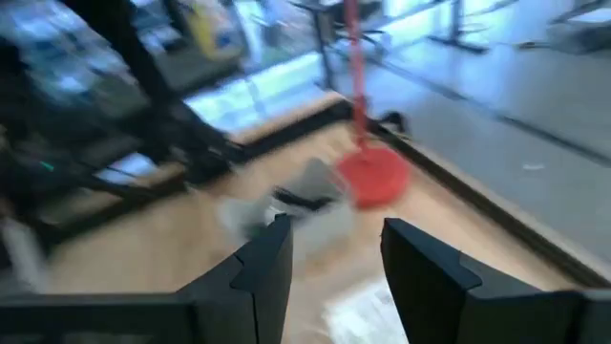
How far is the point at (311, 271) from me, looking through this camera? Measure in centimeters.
46.7 cm
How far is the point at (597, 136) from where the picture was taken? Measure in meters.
1.816 m
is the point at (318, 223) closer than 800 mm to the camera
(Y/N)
Y
